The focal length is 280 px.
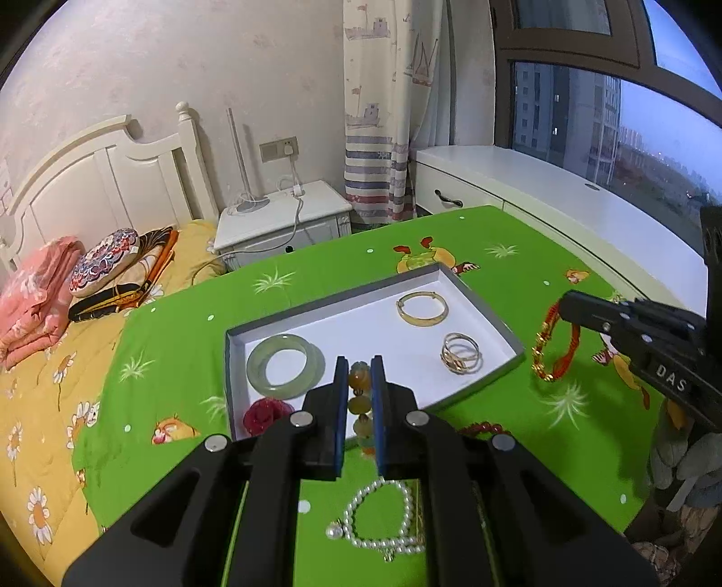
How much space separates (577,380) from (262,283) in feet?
1.483

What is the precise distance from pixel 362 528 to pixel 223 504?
177 mm

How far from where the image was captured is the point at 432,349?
0.294m

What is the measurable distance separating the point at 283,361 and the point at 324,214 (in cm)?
76.2

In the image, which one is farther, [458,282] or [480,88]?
[480,88]

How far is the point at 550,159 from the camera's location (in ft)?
2.367

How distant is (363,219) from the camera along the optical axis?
1.088 metres

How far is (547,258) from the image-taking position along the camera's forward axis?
0.404 m

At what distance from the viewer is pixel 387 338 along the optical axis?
31.1 centimetres

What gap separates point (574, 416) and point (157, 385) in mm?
489

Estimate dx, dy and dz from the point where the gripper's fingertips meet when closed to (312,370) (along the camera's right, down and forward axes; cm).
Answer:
(-4.8, 3.8, 14.0)

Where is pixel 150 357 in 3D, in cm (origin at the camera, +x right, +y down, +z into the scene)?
(-30.4, 8.8, 31.1)

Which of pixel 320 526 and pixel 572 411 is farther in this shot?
pixel 572 411

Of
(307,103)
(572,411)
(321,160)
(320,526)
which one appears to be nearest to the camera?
(320,526)

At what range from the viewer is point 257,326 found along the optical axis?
1.034 feet

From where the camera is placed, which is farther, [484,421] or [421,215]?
[421,215]

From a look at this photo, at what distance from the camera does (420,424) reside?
3.02 inches

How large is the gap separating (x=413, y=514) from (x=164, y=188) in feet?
4.493

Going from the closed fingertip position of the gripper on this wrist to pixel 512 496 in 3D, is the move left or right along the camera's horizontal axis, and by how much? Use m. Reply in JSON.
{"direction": "right", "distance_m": 0.037}

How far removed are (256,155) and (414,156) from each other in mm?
725

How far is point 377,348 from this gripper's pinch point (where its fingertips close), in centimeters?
17.4

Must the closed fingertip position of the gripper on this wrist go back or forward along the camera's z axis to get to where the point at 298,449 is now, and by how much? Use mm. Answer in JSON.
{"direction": "back", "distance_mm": 59}

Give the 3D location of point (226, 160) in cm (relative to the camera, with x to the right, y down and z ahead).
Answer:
(-59.9, -60.9, 103.6)

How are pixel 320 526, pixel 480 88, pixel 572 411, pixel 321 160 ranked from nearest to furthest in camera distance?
pixel 320 526, pixel 572 411, pixel 480 88, pixel 321 160

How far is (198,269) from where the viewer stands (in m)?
0.811

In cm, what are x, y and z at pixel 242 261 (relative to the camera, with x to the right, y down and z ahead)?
(-42.5, -13.0, 94.0)

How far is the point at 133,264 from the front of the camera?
29.78 inches
